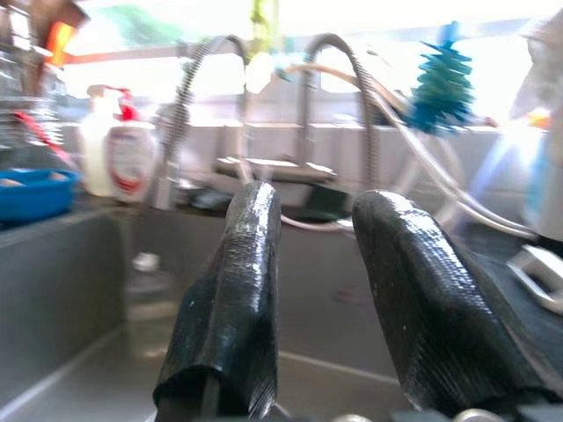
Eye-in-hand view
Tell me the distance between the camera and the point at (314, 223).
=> 18.8 in
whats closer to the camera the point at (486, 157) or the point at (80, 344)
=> the point at (486, 157)
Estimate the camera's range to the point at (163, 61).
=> 24.7 in
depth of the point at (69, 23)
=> 24.4 in
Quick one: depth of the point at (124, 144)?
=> 22.9 in
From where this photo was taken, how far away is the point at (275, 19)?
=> 19.7 in
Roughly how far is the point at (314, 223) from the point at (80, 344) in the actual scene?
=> 16.1 in
